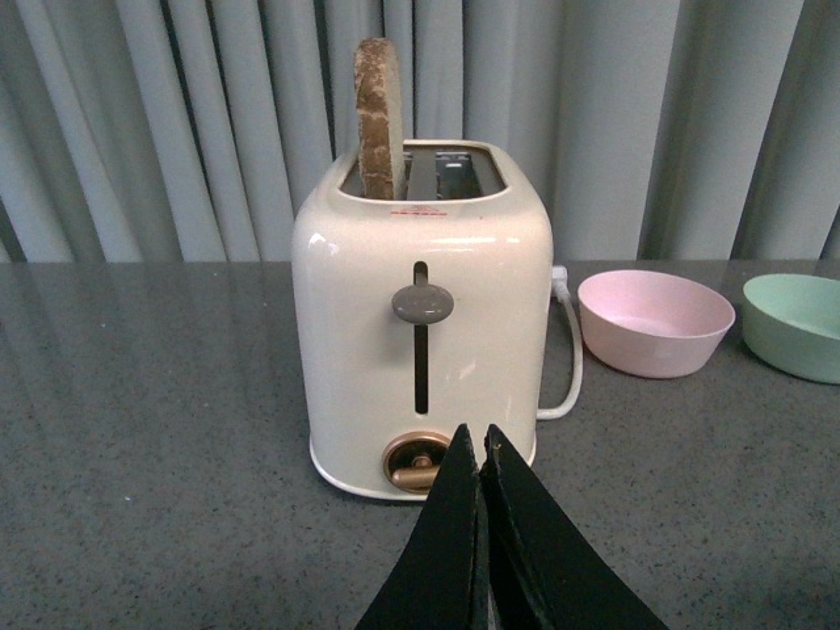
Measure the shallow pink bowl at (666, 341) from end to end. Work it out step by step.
True size ≈ 10.8 cm
Edge pixels: (582, 324), (731, 324)
Apparent size = 731 - 582 = 149 px
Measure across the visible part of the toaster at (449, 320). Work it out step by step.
True size ≈ 11.9 cm
Edge pixels: (297, 320), (546, 320)
Apparent size = 546 - 297 = 249 px
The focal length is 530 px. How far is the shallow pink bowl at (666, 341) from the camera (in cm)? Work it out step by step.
Depth = focal length * true size / apparent size = 530 * 10.8 / 149 = 38.4 cm
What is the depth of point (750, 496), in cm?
30.0
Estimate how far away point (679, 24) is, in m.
0.505
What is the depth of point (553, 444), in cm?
33.9
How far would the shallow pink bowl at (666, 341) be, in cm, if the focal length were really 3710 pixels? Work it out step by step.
Depth = focal length * true size / apparent size = 3710 * 10.8 / 149 = 268.9 cm
